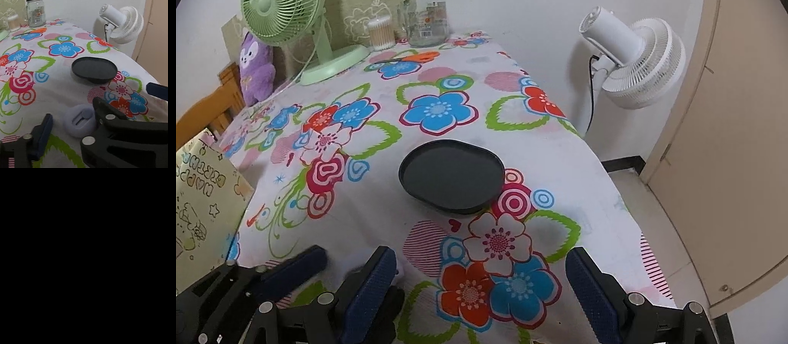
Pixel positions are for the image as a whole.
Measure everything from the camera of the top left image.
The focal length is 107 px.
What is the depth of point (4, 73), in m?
0.19
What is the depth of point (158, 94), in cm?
11.5
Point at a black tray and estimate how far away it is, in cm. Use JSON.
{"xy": [94, 69], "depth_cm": 16.3}
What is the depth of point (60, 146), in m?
0.10
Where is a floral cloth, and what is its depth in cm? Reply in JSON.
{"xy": [55, 89], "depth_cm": 15.8}
